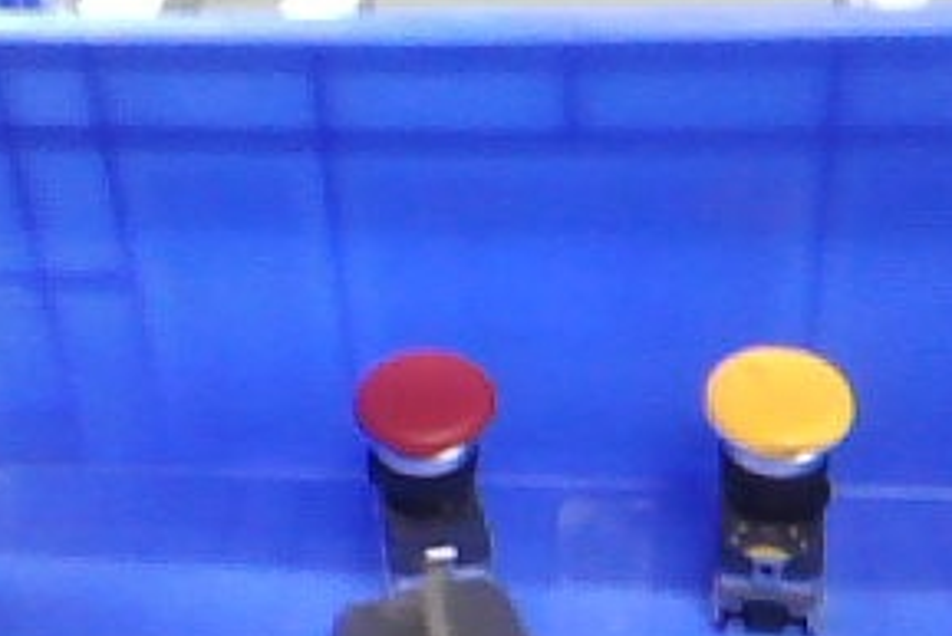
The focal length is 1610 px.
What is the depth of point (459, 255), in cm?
42.2
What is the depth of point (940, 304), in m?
0.42
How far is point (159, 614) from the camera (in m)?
0.43
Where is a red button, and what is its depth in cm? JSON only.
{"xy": [426, 406], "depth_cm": 39.7}
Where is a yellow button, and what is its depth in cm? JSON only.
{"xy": [779, 406], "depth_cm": 38.8}
